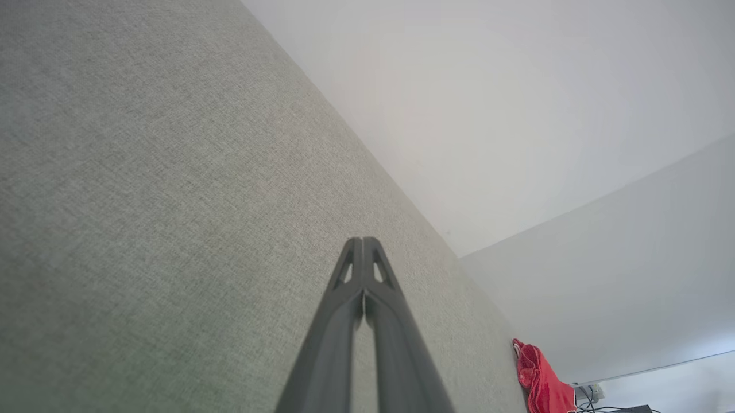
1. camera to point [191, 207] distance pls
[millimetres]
The depth is 161 millimetres.
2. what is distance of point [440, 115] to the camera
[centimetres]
60.7 centimetres, roughly.
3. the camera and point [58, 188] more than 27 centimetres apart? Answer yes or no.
no
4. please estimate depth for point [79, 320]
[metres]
About 0.106 metres from the camera.
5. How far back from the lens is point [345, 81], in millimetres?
590 millimetres.
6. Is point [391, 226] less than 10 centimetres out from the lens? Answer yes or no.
no
